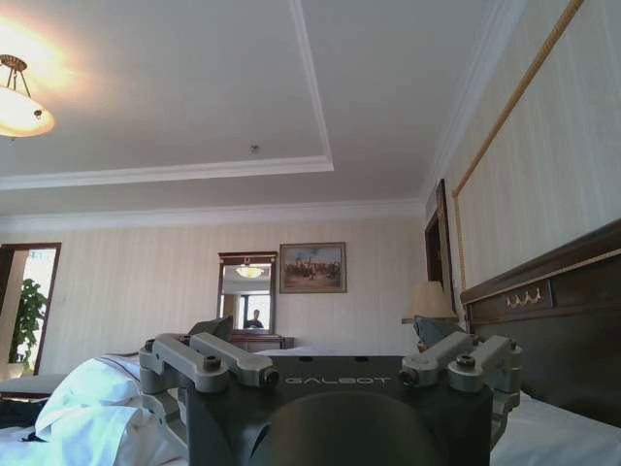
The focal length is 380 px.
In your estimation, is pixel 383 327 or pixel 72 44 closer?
pixel 72 44

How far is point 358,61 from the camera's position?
231.0cm

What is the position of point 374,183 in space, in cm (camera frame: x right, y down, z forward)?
(73.5, -56.8, 411.8)

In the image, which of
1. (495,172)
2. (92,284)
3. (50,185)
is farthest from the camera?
(92,284)

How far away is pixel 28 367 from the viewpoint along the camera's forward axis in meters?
5.592

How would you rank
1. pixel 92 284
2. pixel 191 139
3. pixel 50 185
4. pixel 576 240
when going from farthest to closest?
pixel 92 284 > pixel 50 185 > pixel 191 139 > pixel 576 240

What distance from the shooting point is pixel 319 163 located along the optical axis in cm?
382.8

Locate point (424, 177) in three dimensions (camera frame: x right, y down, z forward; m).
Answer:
(1.238, -0.610, 3.970)

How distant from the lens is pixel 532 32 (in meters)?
1.585

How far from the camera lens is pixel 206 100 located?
114.11 inches

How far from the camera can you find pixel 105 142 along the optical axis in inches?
138.50

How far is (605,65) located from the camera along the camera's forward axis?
3.626ft

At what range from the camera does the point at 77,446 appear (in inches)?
32.97

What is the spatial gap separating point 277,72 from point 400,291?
2.808 m

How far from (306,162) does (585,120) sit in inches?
110.56

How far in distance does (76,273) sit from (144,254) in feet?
3.210

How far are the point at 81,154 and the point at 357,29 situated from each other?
304.7cm

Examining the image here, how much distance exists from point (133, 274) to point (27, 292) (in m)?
2.024

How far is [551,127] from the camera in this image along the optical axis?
4.665 feet

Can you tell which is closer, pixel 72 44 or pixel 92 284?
pixel 72 44

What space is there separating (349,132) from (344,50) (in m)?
0.946

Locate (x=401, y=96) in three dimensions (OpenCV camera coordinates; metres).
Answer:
(0.666, -0.973, 2.653)

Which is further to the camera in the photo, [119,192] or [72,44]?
[119,192]
